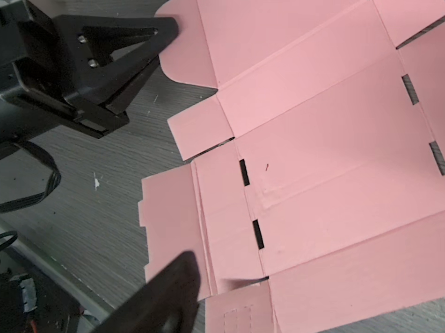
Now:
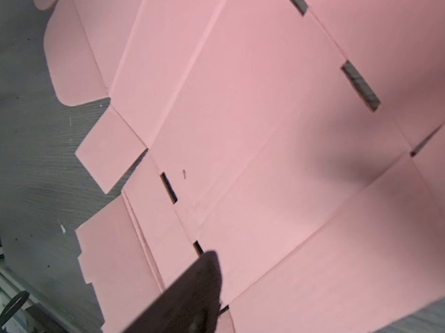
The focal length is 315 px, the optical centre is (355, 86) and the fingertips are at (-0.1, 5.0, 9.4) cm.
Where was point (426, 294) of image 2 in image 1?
out of view
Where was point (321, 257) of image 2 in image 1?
[376, 253]
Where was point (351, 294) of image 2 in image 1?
[395, 281]
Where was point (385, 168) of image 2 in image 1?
[440, 210]
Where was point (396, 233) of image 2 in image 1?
[436, 250]
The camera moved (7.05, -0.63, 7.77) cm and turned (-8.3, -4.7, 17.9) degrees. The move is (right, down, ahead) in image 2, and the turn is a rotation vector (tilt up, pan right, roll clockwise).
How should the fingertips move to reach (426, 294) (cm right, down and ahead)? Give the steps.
Match in image 1: out of view, so can't triangulate
Estimated depth ≈ 10.8 cm
Right of the camera ≈ 2.4 cm
Down from the camera ≈ 6.7 cm
From the fingertips = (right, down, depth) - fingertips = (2.4, 6.7, 10.8) - (-0.1, 5.0, 9.4) = (2.5, 1.7, 1.4) cm
Between the fingers? no
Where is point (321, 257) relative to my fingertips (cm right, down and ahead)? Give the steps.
Match in image 1: (376, 253)
Lens distortion: small
Corrected for the turn = (376, 253) rotated by (8.3, 4.7, -17.9) degrees = (441, 184)
Shift in x = 441 - 321 = 120 px
Pixels from centre = 441 - 355 = 86 px
Depth = (focal length · move right - pixels from centre · move ahead) / shift = (315 · 7.05 - 86 · 7.77) / 120 = (2220.75 - 668.22) / 120 = 1552.53 / 120 = 12.9 cm
Right of the camera ≈ -1.4 cm
Down from the camera ≈ 6.5 cm
From the fingertips = (right, down, depth) - fingertips = (-1.4, 6.5, 12.9) - (-0.1, 5.0, 9.4) = (-1.3, 1.5, 3.5) cm
Between the fingers? no
